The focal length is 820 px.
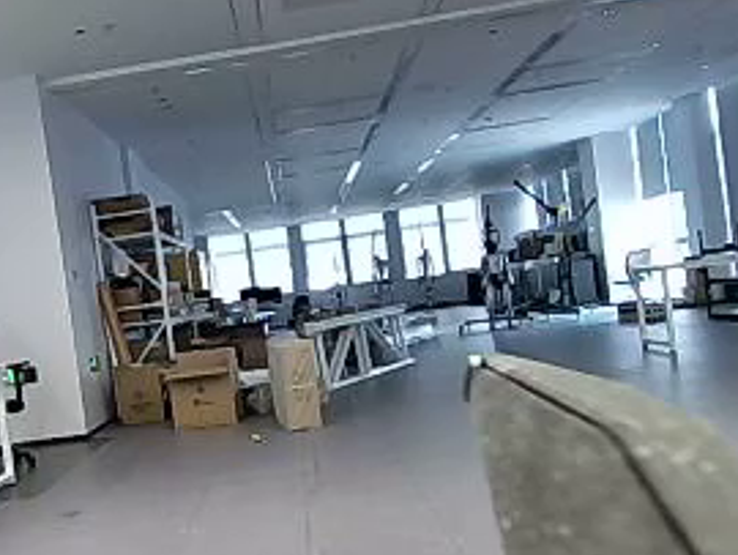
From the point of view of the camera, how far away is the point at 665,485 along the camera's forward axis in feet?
0.210

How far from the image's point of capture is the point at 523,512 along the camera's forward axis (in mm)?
83

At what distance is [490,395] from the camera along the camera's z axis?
90 millimetres

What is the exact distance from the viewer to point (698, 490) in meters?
0.064

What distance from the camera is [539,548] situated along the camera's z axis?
80 millimetres

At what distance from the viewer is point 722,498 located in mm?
63
